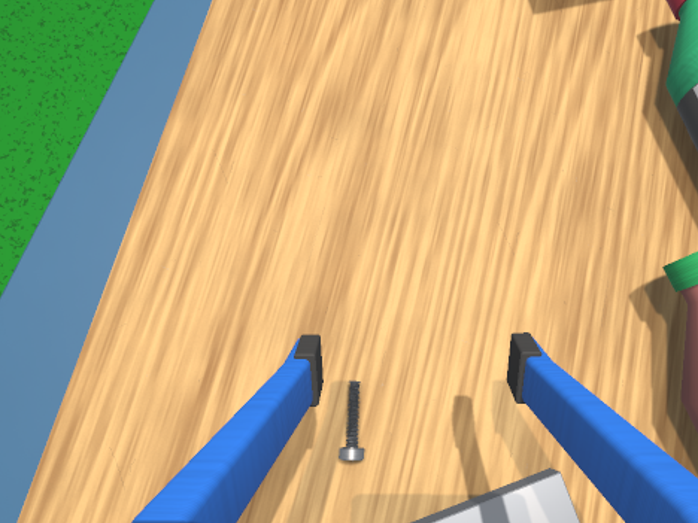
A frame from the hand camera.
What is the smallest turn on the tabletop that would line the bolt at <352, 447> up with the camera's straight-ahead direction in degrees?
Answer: 8 degrees
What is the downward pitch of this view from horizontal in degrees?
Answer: 74 degrees
